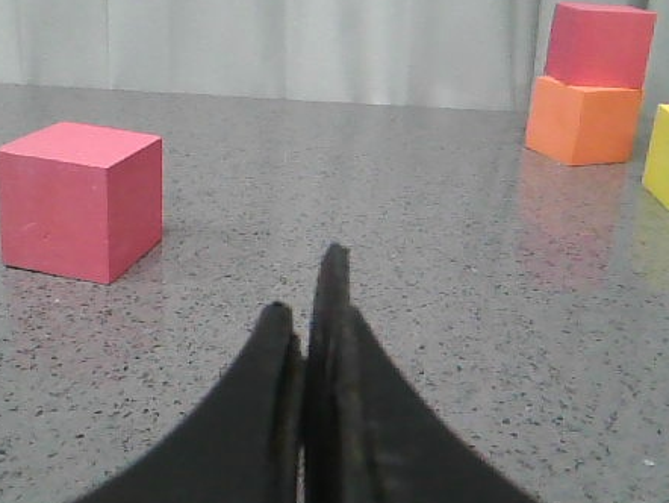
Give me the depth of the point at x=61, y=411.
Maybe 275 mm.
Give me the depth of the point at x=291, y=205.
Maybe 482 mm.
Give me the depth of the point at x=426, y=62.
Maybe 762 mm.
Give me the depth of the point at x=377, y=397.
Maybe 90 mm.
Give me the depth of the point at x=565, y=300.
Maybe 381 mm.
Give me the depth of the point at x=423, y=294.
Maybe 377 mm.
